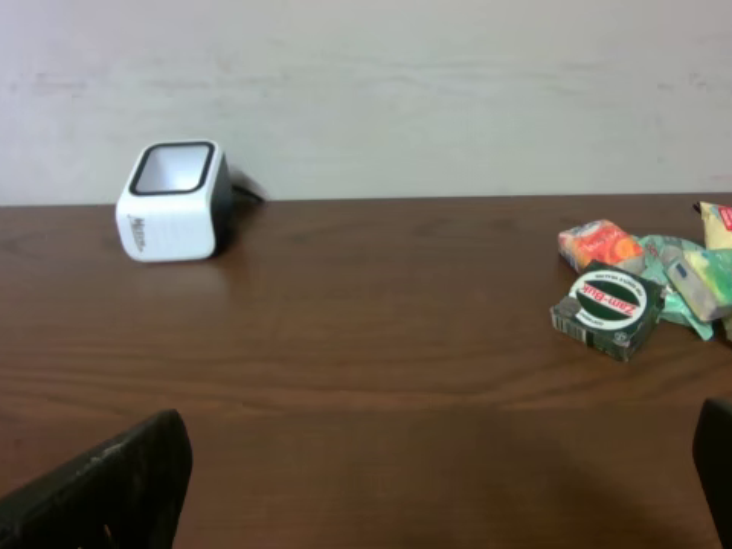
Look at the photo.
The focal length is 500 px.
The remaining forward travel before the fingers are even with the teal packet at 662,249 is 33.3 cm.
The teal packet at 662,249 is positioned to the gripper's right.
